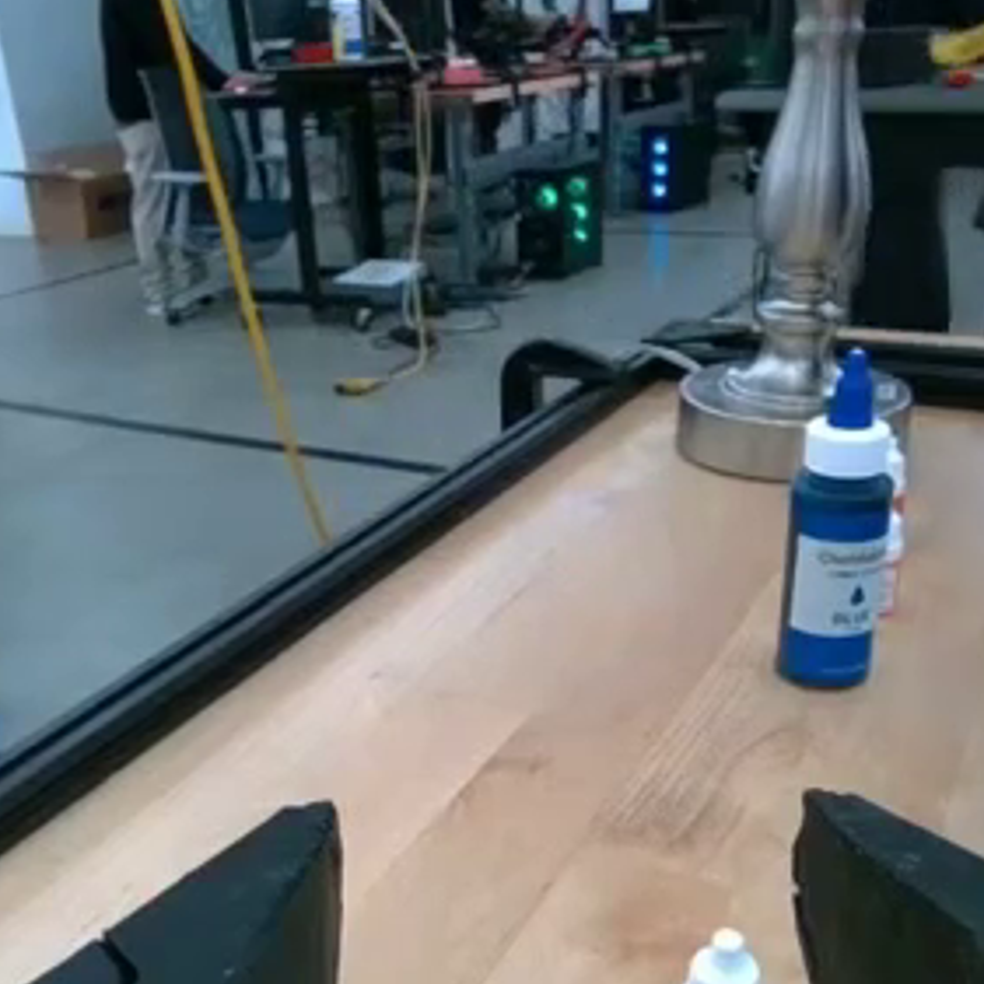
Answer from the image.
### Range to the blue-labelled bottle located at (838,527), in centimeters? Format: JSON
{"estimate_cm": 38.6}

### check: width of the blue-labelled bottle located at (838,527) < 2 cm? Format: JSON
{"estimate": false}

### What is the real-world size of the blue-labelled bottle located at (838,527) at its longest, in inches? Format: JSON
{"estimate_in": 4.5}

